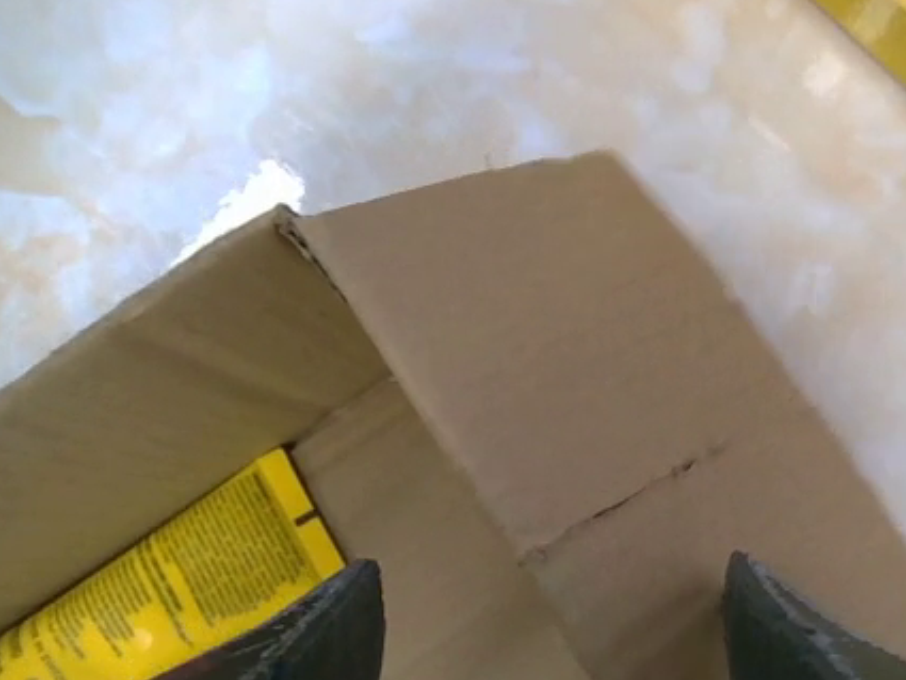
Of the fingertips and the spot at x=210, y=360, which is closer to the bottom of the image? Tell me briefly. The fingertips are nearer the bottom of the image than the spot at x=210, y=360.
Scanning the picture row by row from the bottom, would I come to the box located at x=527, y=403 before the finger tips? No.
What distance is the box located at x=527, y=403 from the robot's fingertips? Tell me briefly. Distance from the claw tips to the box located at x=527, y=403 is estimated at 3.2 centimetres.
